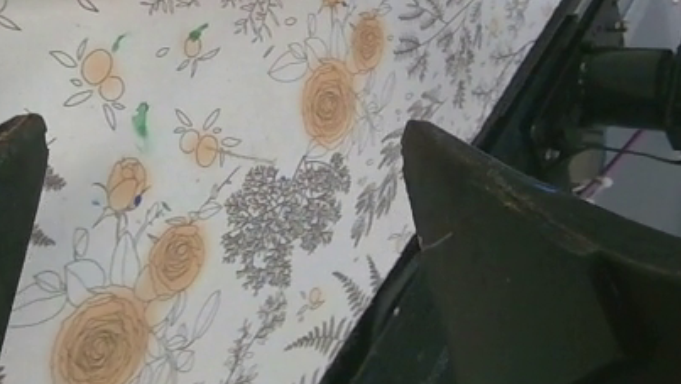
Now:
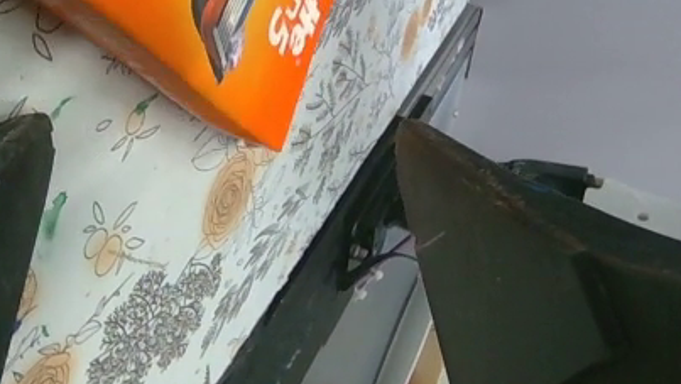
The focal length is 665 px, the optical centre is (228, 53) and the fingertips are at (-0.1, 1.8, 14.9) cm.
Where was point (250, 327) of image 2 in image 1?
[416, 225]
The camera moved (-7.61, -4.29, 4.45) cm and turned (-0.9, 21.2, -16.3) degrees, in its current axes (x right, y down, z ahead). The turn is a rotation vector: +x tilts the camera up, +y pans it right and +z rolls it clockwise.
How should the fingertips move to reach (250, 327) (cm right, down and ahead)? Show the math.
Same point in image 1: (416, 225)
Lens distortion: small
Corrected for the turn = (416, 225) rotated by (0.9, -21.2, 16.3) degrees = (115, 221)
Shift in x = 115 - 250 = -135 px
Pixels from centre = 115 - 228 = -113 px
Depth = (focal length × move right - pixels from centre × move ahead) / shift = (665 × (-7.61) - (-113) × 4.45) / (-135) = (-5060.65 - (-502.85)) / (-135) = -4557.8 / (-135) = 33.8 cm
Right of the camera = (x - centre x) × depth / focal length = (250 - 228) × 33.8 / 665 = 1.1 cm
Down from the camera = (y - centre y) × depth / focal length = (327 - 53) × 33.8 / 665 = 13.9 cm
Offset = (right, down, depth) - fingertips = (1.1, 13.9, 33.8) - (-0.1, 1.8, 14.9) = (1.2, 12.1, 18.9) cm
Between the fingers? no
